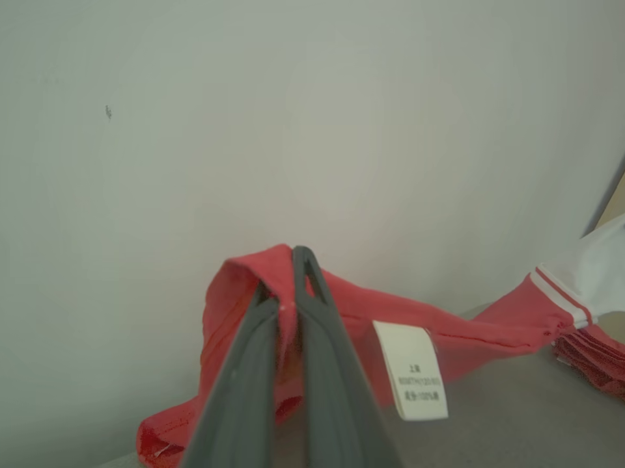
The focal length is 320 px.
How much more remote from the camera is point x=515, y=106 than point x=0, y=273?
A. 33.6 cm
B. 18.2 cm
A. 33.6 cm
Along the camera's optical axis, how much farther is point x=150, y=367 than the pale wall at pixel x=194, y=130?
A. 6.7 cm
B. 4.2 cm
A. 6.7 cm
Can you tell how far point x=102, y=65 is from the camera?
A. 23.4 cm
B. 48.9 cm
A. 23.4 cm
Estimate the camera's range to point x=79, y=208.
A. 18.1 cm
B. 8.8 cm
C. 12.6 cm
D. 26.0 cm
D. 26.0 cm
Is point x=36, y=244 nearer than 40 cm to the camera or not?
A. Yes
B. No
A. Yes
